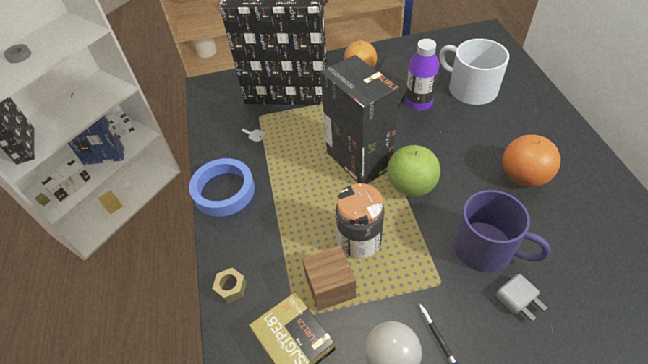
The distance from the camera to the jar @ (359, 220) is 56.6cm.
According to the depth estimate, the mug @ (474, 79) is 78.5cm from the camera.
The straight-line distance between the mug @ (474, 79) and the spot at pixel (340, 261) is 42.4cm.
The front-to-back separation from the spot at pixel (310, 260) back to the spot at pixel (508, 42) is 35.1cm.
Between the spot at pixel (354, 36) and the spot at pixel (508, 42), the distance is 109.4cm.
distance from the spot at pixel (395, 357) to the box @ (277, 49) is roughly 51.8cm
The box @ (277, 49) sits 75.8cm from the camera.
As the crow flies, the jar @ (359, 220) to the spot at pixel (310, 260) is 8.4cm.
